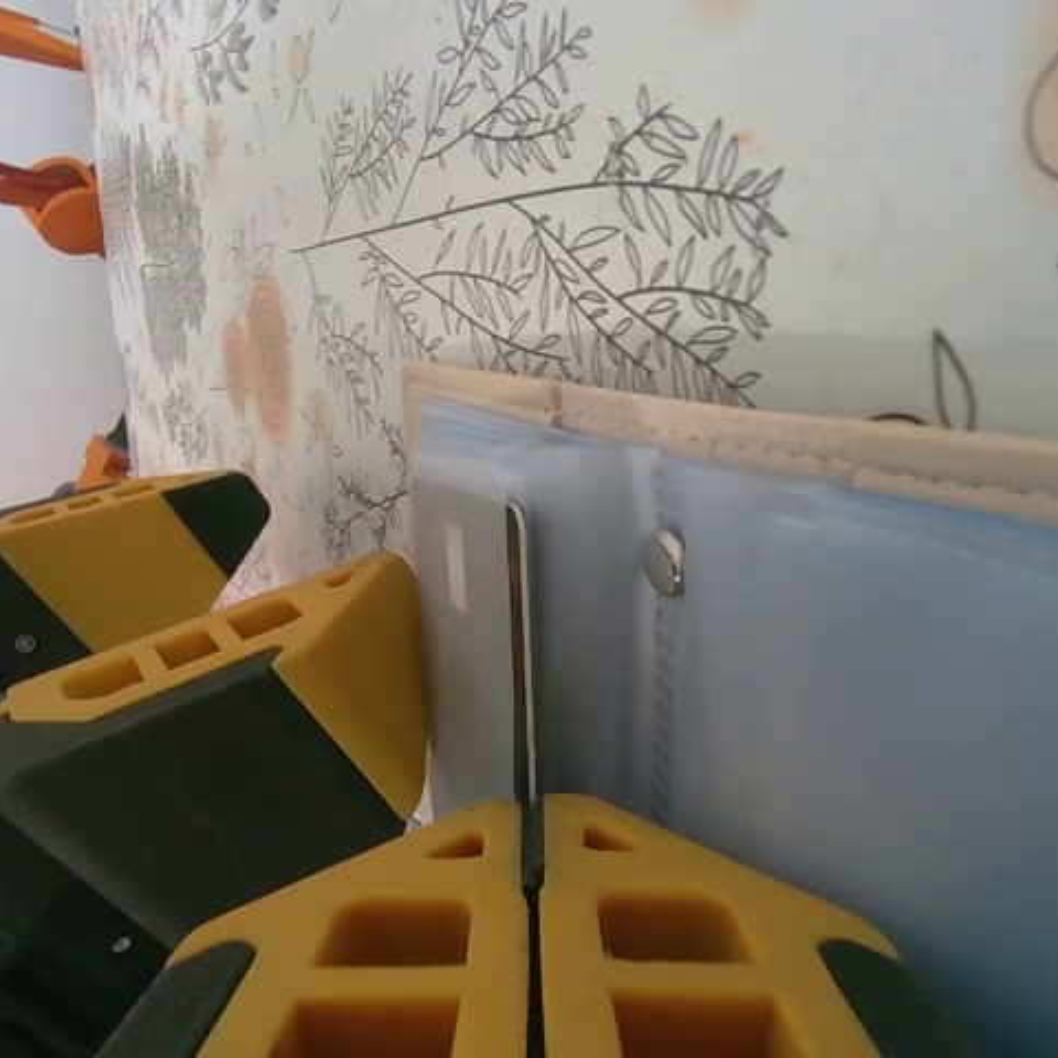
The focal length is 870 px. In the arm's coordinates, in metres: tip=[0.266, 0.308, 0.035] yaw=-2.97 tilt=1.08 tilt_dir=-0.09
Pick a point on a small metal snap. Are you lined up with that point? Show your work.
Small metal snap: pixel (664, 565)
Where the gripper would land if lowered straight down: (655, 804)
Offset right in the picture ≈ 0.000 m
Offset up in the picture ≈ 0.028 m
Picture right, in the arm's axes = (cos(yaw), sin(yaw)) = (cos(-2.97), sin(-2.97)) = (-0.985, -0.171)
Picture up, in the arm's axes = (-sin(yaw), cos(yaw)) = (0.171, -0.985)
Move = offset right × picture right + offset up × picture up = 0.000 × (-0.985, -0.171) + 0.028 × (0.171, -0.985) = (0.005, -0.028) m
Target = tip + move = (0.266, 0.308) + (0.005, -0.028) = (0.271, 0.280) m
Distance to move = √(0.005² + (-0.028)²) = 0.028 m
Lined up (within 0.02 m)? 0.028 ≥ 0.02, so no
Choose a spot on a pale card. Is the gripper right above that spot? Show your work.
Pale card: pixel (501, 640)
Where the gripper would land if lowered straight down: (655, 804)
Offset right in the picture ≈ -0.023 m
Offset up in the picture ≈ 0.014 m
Picture right, in the arm's axes = (cos(yaw), sin(yaw)) = (cos(-2.97), sin(-2.97)) = (-0.985, -0.171)
Picture up, in the arm's axes = (-sin(yaw), cos(yaw)) = (0.171, -0.985)
Move = offset right × picture right + offset up × picture up = -0.023 × (-0.985, -0.171) + 0.014 × (0.171, -0.985) = (0.025, -0.010) m
Target = tip + move = (0.266, 0.308) + (0.025, -0.010) = (0.291, 0.298) m
Distance to move = √(0.025² + (-0.010)²) = 0.027 m
Lined up (within 0.02 m)? 0.027 ≥ 0.02, so no
